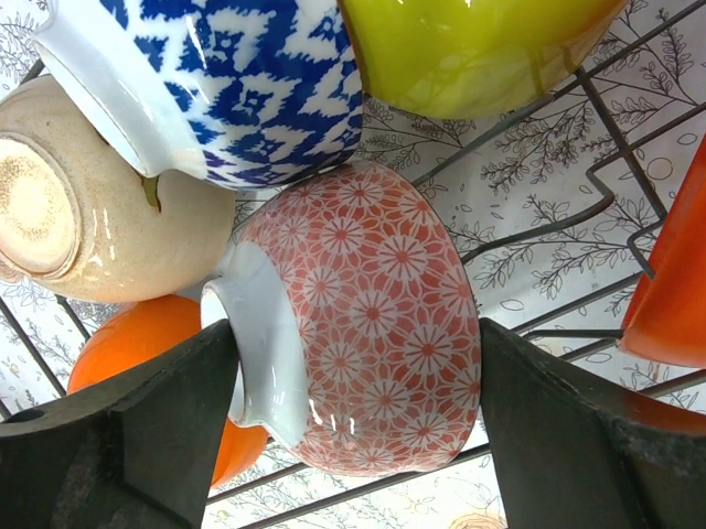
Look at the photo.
- depth to point (328,87): 0.125 m
- depth to point (330,422): 0.134 m
- depth to point (183,67): 0.115 m
- depth to point (458,355): 0.132 m
- depth to point (419,303): 0.131 m
- depth to point (388,60): 0.123 m
- point (483,31) range from camera: 0.110 m
